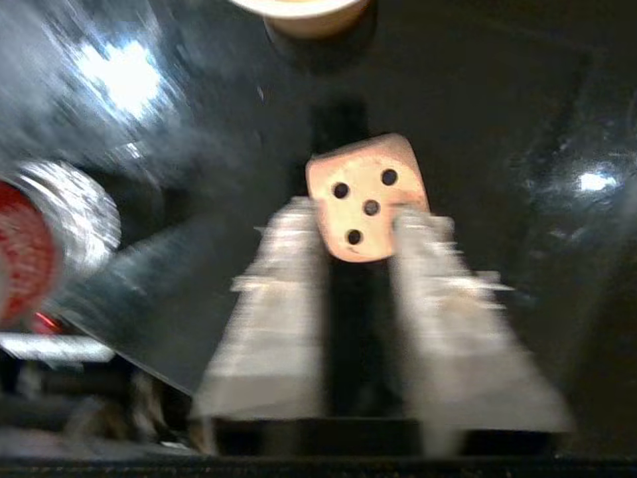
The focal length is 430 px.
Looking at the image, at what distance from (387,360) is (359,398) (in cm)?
3.0

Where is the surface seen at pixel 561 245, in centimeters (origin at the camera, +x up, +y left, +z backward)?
(-0.4, -13.5, -23.6)

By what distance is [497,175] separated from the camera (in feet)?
0.755

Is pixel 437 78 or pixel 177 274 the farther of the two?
pixel 177 274

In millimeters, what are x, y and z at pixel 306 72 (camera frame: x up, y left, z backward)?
(88, 6, -224)

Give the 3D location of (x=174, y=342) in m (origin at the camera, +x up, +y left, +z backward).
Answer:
(-0.064, 0.089, -0.262)

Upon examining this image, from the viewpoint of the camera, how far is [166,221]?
0.246 meters

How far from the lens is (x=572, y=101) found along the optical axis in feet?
0.721

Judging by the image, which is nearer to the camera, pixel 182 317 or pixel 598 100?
pixel 598 100

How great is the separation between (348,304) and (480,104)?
13.1cm

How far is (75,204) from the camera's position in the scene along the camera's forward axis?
0.212 meters

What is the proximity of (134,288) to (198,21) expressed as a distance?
0.155 metres

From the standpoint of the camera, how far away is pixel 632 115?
219 millimetres

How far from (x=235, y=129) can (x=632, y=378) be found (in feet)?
0.894

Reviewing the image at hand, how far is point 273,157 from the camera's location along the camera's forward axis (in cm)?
23.5

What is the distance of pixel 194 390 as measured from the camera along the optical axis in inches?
10.50

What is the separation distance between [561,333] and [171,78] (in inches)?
10.35

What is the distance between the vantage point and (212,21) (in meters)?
0.223

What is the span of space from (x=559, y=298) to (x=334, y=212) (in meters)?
0.146

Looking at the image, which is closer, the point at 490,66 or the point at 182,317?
the point at 490,66

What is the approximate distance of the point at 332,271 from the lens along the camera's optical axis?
0.804 ft
